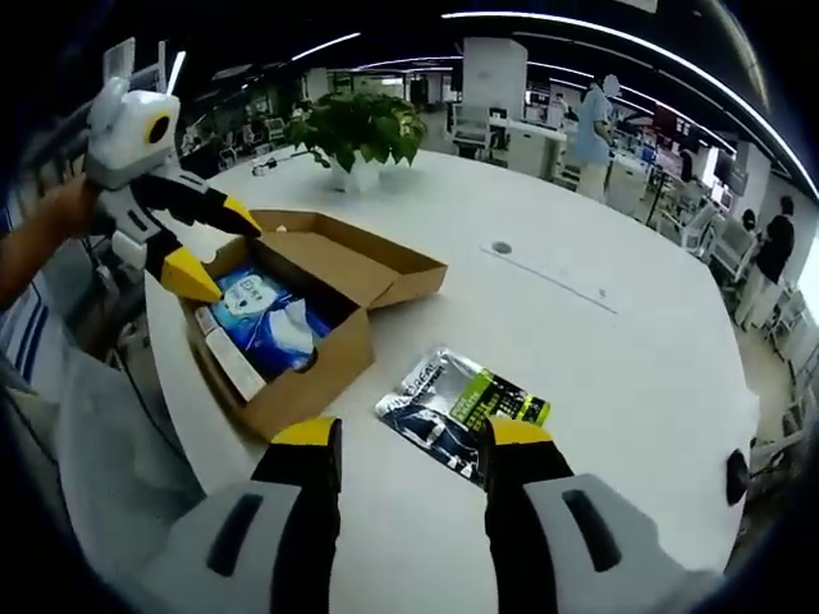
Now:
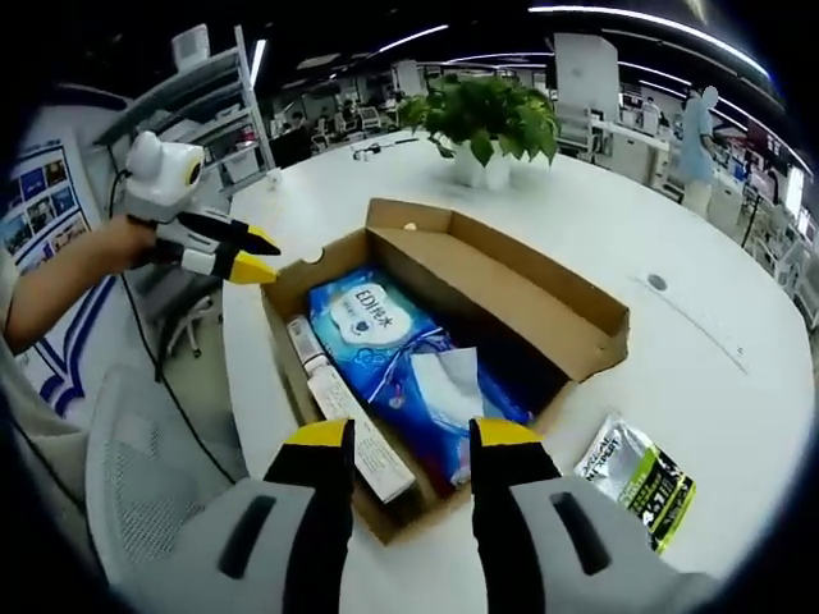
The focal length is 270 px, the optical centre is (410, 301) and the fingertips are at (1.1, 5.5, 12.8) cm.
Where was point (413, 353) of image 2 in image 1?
[272, 312]
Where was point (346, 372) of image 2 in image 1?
[232, 334]
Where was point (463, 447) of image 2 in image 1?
[297, 362]
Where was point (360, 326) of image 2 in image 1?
[242, 303]
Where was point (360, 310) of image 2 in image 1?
[242, 293]
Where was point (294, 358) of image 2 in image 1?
[199, 332]
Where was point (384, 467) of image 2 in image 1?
[249, 381]
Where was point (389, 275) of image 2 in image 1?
[265, 268]
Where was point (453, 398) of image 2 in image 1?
[292, 333]
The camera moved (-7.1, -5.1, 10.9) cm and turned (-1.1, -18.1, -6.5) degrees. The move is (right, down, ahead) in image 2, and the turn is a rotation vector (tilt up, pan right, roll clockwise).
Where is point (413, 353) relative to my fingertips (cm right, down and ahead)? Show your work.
In image 1: (272, 312)
Lens distortion: small
Without the rotation = (272, 312) rotated by (1.1, 18.1, 6.5) degrees = (367, 296)
Parallax in y = 296 - 353 = -57 px
Pixels from centre = 296 - 301 = -5 px
Depth = (focal length * move down - pixels from centre * move ahead) / parallax = (270 * (-5.1) - (-5) * 10.9) / (-57) = (-1377 - (-54.5)) / (-57) = -1322.5 / (-57) = 23.2 cm
Right of the camera = (x - centre x) * depth / focal length = (413 - 410) * 23.2 / 270 = 0.3 cm
Down from the camera = (y - centre y) * depth / focal length = (353 - 301) * 23.2 / 270 = 4.5 cm
From the fingertips = (right, down, depth) - fingertips = (0.3, 4.5, 23.2) - (1.1, 5.5, 12.8) = (-0.8, -1.0, 10.4) cm
Is that point where the fingertips would close? no
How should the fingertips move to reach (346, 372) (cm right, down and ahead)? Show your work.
In image 1: (232, 334)
Lens distortion: significant, but it mostly cancels in the depth
Without the rotation = (232, 334) rotated by (1.1, 18.1, 6.5) degrees = (334, 311)
Parallax in y = 311 - 372 = -61 px
Pixels from centre = 311 - 301 = 10 px
Depth = (focal length * move down - pixels from centre * move ahead) / parallax = (270 * (-5.1) - 10 * 10.9) / (-61) = (-1377 - 109) / (-61) = -1486 / (-61) = 24.4 cm
Right of the camera ~ -6.1 cm
Down from the camera ~ 6.7 cm
From the fingertips = (right, down, depth) - fingertips = (-6.1, 6.7, 24.4) - (1.1, 5.5, 12.8) = (-7.2, 1.2, 11.6) cm
Is that point where the fingertips would close? no
